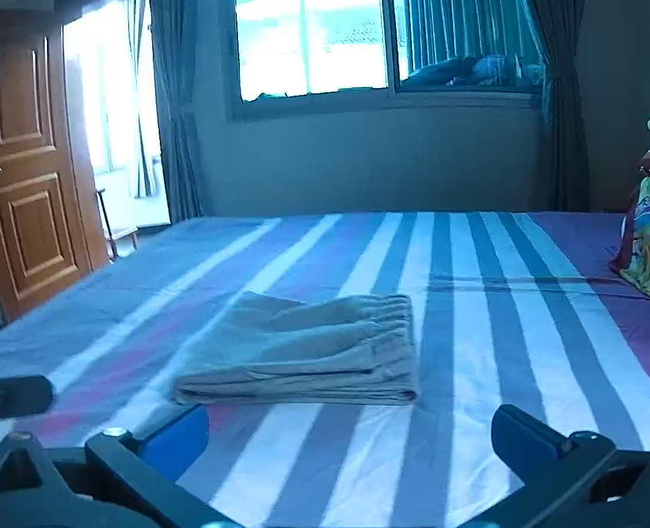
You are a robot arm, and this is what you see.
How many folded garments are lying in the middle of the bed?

There is one folded garment in the middle of the bed.

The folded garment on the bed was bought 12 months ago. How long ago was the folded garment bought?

12 months ago

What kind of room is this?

It is a bedroom.

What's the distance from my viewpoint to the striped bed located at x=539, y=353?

0.5 metres

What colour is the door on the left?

The door is brown.

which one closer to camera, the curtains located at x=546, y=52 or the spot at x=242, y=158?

the curtains located at x=546, y=52

